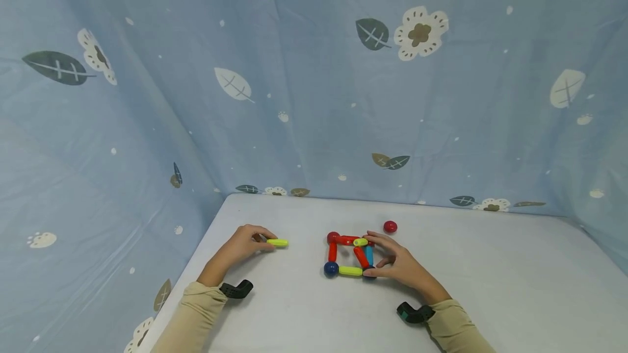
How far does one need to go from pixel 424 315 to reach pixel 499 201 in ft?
1.39

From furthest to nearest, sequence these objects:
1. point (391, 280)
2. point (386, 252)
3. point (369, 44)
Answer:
1. point (386, 252)
2. point (391, 280)
3. point (369, 44)

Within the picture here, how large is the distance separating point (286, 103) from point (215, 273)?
1.296ft

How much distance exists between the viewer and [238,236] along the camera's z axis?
0.49 meters

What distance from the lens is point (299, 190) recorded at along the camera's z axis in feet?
2.23

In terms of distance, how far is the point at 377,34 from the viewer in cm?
35.9

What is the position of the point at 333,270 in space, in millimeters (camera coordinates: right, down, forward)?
(38, 231, 504)

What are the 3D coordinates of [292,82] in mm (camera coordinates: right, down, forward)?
(-45, -198, 430)

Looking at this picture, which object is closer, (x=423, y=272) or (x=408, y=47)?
(x=408, y=47)

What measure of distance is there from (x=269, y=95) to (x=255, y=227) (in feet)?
1.08

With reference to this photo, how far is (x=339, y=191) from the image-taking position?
657 mm

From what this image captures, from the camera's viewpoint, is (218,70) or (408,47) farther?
(218,70)

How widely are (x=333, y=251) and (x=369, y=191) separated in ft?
0.70

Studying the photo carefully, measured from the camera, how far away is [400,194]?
0.64m

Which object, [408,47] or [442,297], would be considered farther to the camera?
[442,297]

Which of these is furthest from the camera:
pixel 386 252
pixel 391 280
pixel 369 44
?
pixel 386 252

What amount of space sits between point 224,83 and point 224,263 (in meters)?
0.40

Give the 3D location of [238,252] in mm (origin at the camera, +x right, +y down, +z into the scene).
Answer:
(-163, 176, 471)

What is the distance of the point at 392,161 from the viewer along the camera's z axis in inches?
21.25

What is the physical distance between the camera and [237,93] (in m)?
0.47

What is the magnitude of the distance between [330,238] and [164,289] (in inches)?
14.83

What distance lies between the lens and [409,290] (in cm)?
48.7

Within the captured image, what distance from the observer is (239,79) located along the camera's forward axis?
0.45m
